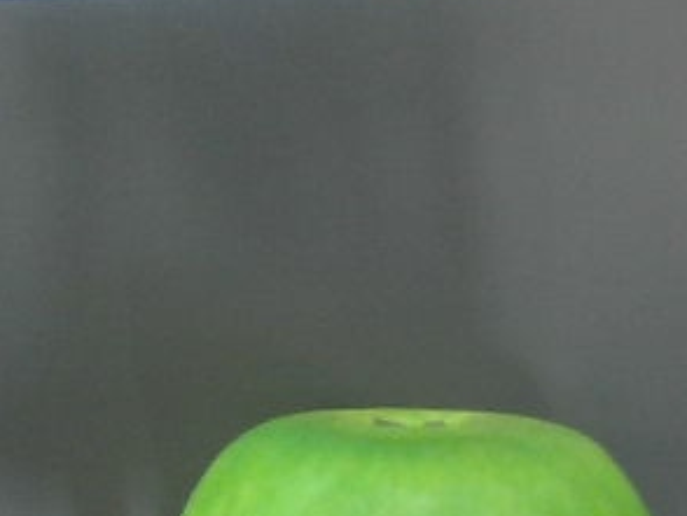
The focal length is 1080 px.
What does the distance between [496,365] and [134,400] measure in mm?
68

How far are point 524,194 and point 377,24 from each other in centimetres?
4.3

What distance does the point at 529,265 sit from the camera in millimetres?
209

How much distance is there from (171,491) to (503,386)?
0.065 meters

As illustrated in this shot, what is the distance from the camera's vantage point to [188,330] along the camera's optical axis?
0.197m

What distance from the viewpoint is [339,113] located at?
20.4 cm

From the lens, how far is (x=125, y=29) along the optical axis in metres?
0.198

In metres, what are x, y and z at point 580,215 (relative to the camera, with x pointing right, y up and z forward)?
(0.046, 0.008, 0.211)

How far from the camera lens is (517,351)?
0.207 metres

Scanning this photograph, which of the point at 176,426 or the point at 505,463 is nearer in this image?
the point at 505,463

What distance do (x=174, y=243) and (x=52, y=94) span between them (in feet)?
0.113

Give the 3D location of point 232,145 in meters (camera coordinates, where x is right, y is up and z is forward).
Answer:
(-0.021, 0.021, 0.200)

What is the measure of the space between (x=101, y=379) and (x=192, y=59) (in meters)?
0.061

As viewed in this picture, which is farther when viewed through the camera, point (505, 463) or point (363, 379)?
point (363, 379)

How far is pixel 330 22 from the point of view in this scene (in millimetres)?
205

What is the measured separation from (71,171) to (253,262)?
3.7 centimetres

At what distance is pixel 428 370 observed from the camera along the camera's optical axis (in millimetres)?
204

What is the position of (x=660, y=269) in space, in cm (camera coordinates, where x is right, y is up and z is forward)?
(6.2, -0.2, 21.3)

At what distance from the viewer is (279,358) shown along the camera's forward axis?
20.0cm

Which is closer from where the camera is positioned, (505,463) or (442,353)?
(505,463)

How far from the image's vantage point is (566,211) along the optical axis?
210 millimetres
